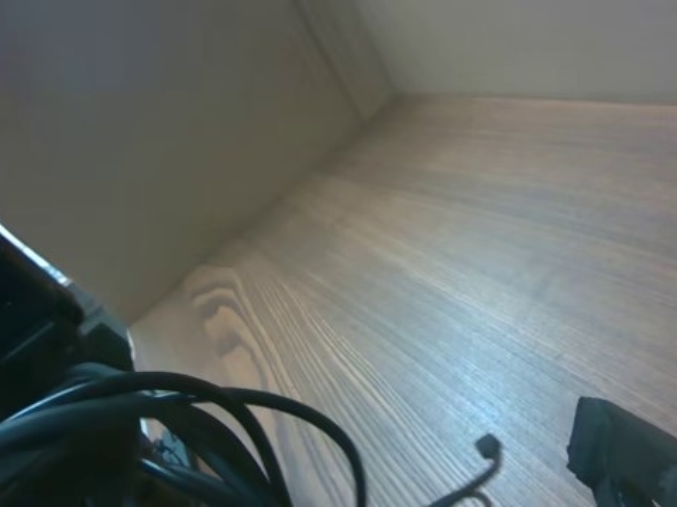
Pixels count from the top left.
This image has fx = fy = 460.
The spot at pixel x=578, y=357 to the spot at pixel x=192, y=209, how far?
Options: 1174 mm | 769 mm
769 mm
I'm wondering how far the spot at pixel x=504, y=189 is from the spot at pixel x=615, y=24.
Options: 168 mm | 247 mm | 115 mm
247 mm
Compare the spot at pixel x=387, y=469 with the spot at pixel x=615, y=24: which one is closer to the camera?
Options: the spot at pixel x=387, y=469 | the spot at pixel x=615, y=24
the spot at pixel x=387, y=469
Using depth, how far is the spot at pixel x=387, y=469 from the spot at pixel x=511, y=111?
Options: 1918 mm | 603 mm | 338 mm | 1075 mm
603 mm
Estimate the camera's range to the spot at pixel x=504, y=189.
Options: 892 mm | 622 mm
622 mm
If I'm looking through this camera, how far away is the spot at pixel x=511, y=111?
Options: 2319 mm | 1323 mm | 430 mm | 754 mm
754 mm
